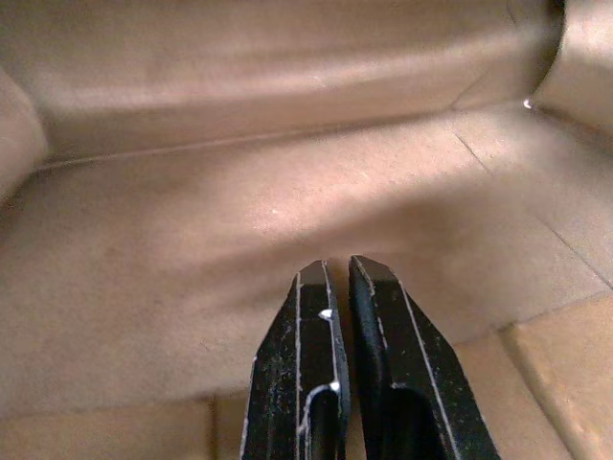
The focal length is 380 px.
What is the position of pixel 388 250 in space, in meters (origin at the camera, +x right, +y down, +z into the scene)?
(0.026, 0.006, 0.114)

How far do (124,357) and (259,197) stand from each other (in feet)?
0.200

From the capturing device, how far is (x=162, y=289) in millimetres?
102

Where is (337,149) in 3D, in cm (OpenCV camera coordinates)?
(1.3, -2.9, 14.0)

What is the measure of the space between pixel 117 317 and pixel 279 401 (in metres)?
0.057

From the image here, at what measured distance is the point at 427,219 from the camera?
123mm

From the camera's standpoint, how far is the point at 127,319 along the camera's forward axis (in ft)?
0.316

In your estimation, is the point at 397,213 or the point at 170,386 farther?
the point at 397,213

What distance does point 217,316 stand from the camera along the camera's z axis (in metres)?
0.098

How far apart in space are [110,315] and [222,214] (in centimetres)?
4.3

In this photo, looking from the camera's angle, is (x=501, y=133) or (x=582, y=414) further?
(x=501, y=133)

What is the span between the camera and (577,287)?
0.106 meters

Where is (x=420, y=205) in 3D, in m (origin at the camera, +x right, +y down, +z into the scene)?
(0.040, -0.008, 0.126)

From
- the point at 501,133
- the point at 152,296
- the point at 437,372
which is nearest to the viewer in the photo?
the point at 437,372

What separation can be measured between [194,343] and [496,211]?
0.103 metres

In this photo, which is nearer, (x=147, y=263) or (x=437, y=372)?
(x=437, y=372)

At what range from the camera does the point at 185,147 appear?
0.442 feet

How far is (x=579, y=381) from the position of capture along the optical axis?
8.5 centimetres

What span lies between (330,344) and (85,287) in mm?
73

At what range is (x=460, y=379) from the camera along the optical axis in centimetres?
6.3

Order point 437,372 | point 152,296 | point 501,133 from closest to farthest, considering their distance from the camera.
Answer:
point 437,372 < point 152,296 < point 501,133

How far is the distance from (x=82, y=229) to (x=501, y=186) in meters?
0.140

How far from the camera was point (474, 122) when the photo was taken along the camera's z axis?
0.157 metres
